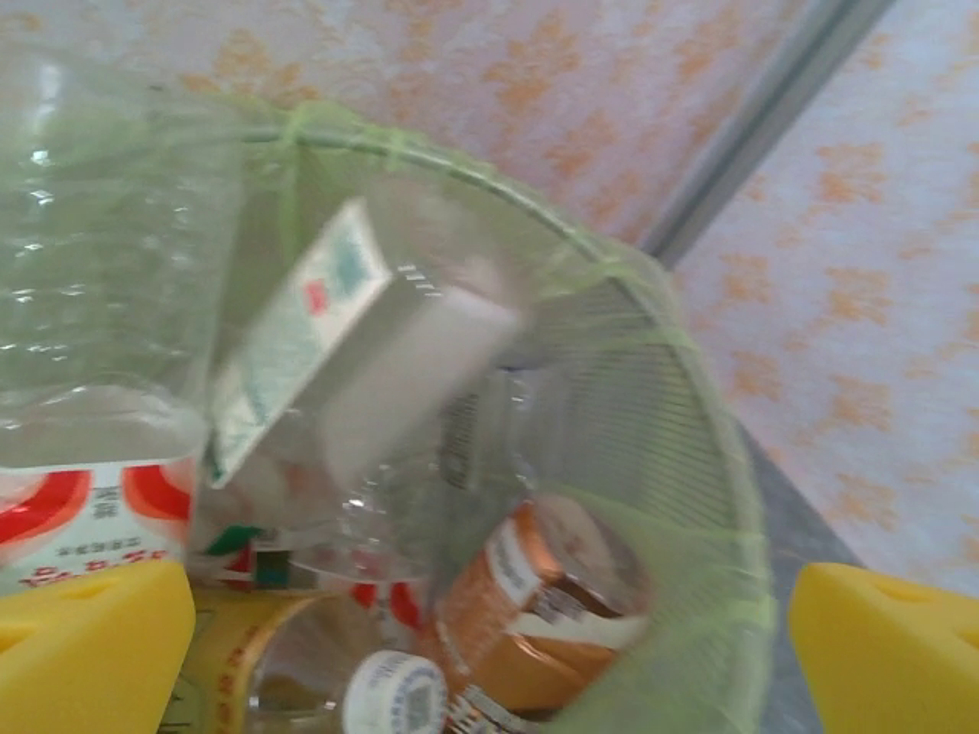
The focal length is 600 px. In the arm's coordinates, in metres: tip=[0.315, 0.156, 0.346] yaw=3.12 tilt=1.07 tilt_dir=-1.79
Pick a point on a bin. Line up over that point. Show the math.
Bin: pixel (673, 352)
Where the gripper would land: (370, 676)
Gap right in the picture ≈ 0.092 m
Gap up in the picture ≈ 0.105 m
Picture right, in the arm's axes = (cos(yaw), sin(yaw)) = (cos(3.12), sin(3.12)) = (-1.000, 0.022)
Picture up, in the arm's axes = (-sin(yaw), cos(yaw)) = (-0.022, -1.000)
Move = gap right × picture right + gap up × picture up = 0.092 × (-1.000, 0.022) + 0.105 × (-0.022, -1.000) = (-0.094, -0.103) m
Goal = tip + move = (0.315, 0.156) + (-0.094, -0.103) = (0.221, 0.053) m
Length of the move = √((-0.094)² + (-0.103)²) = 0.139 m
Already lined up (within 0.02 m)? 0.139 ≥ 0.02, so no
